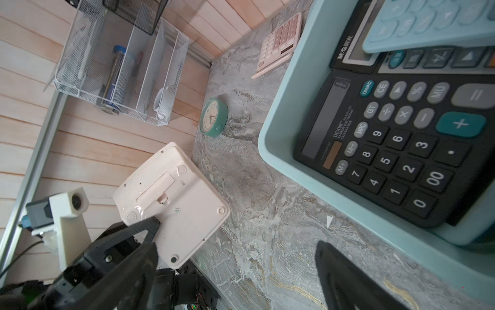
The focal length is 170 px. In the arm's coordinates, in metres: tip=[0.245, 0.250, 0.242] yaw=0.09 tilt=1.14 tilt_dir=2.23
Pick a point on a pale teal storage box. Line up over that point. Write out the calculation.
Pale teal storage box: at (421, 249)
Spot straight below the gripper: (369, 242)
Error right in the image ≈ 0.065 m
Error up in the image ≈ 0.002 m
Image right, in the arm's axes = (cos(yaw), sin(yaw)) = (cos(0.09), sin(0.09)) = (0.996, 0.090)
Image up, in the arm's axes = (-sin(yaw), cos(yaw)) = (-0.090, 0.996)
Move = error right · image right + error up · image up = 0.065 · (0.996, 0.090) + 0.002 · (-0.090, 0.996) = (0.065, 0.008) m
New position = tip + move = (0.245, 0.250) + (0.065, 0.008) = (0.310, 0.258) m
Distance to move = √(0.065² + 0.008²) = 0.065 m
Lined up already (within 0.02 m)? 0.065 ≥ 0.02, so no
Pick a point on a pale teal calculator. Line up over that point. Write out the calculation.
Pale teal calculator: at (411, 24)
Spot straight below the gripper: (369, 242)
Error right in the image ≈ 0.108 m
Error up in the image ≈ 0.178 m
Image right, in the arm's axes = (cos(yaw), sin(yaw)) = (cos(0.09), sin(0.09)) = (0.996, 0.090)
Image up, in the arm's axes = (-sin(yaw), cos(yaw)) = (-0.090, 0.996)
Move = error right · image right + error up · image up = 0.108 · (0.996, 0.090) + 0.178 · (-0.090, 0.996) = (0.092, 0.187) m
New position = tip + move = (0.245, 0.250) + (0.092, 0.187) = (0.337, 0.437) m
Distance to move = √(0.092² + 0.187²) = 0.208 m
Lined up already (within 0.02 m)? 0.208 ≥ 0.02, so no
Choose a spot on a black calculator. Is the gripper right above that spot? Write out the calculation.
Black calculator: at (397, 133)
Spot straight below the gripper: (369, 242)
Error right in the image ≈ 0.071 m
Error up in the image ≈ 0.090 m
Image right, in the arm's axes = (cos(yaw), sin(yaw)) = (cos(0.09), sin(0.09)) = (0.996, 0.090)
Image up, in the arm's axes = (-sin(yaw), cos(yaw)) = (-0.090, 0.996)
Move = error right · image right + error up · image up = 0.071 · (0.996, 0.090) + 0.090 · (-0.090, 0.996) = (0.063, 0.096) m
New position = tip + move = (0.245, 0.250) + (0.063, 0.096) = (0.308, 0.346) m
Distance to move = √(0.063² + 0.096²) = 0.115 m
Lined up (within 0.02 m)? 0.115 ≥ 0.02, so no
